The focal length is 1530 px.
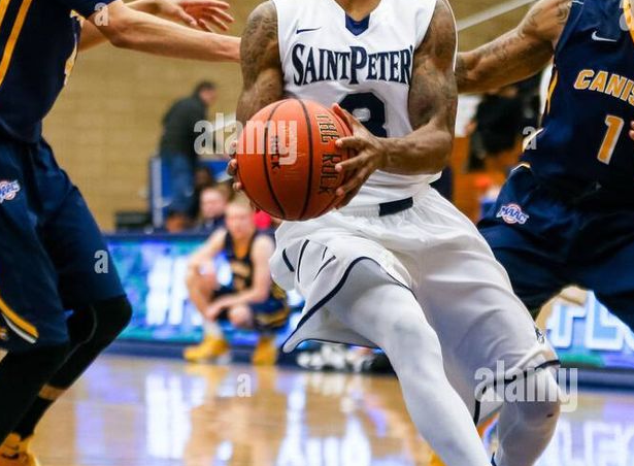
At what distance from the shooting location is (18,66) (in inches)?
190

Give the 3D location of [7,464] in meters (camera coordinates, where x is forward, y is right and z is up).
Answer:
(5.04, -1.02, -0.76)

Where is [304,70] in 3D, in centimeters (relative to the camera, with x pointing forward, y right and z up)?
(472, -4, 50)

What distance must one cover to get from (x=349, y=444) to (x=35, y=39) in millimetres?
3455

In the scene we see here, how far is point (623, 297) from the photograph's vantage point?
5.20 m

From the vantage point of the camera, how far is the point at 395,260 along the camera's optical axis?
458 centimetres

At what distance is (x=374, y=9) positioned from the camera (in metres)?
4.81

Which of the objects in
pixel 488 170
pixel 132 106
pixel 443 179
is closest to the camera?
pixel 443 179

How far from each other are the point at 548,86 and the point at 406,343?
1614mm

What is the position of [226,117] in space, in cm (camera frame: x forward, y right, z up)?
(1834, -109, 139)

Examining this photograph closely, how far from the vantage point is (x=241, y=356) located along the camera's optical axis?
1361 cm

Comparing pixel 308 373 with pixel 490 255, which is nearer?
pixel 490 255

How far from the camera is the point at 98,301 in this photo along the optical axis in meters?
4.99

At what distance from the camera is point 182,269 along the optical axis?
14.1 metres

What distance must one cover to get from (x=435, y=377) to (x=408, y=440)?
12.1 ft

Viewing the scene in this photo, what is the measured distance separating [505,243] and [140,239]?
9366 mm

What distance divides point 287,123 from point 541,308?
1735mm

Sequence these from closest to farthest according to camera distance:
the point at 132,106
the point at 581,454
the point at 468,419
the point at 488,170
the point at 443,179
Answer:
the point at 468,419
the point at 581,454
the point at 443,179
the point at 488,170
the point at 132,106

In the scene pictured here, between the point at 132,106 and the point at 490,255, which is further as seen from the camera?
the point at 132,106

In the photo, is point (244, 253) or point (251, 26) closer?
point (251, 26)

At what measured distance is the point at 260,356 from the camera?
43.3ft

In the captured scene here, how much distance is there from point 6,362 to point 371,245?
122 cm

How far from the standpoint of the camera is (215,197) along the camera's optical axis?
13.5 m
